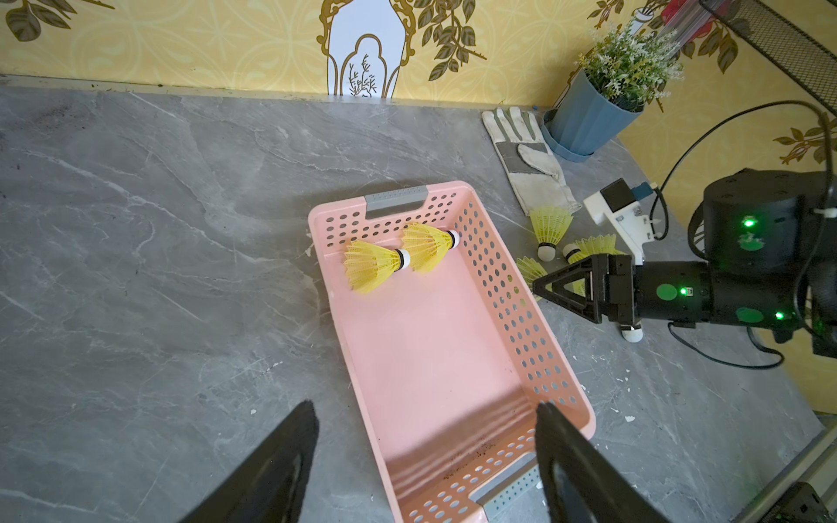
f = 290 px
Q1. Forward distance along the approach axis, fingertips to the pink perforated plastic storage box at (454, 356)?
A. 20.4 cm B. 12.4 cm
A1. A

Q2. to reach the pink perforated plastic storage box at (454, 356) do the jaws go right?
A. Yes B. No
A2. A

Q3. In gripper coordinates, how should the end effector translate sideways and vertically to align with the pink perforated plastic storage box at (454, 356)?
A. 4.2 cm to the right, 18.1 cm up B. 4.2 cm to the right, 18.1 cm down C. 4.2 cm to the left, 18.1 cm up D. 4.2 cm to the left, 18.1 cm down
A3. B

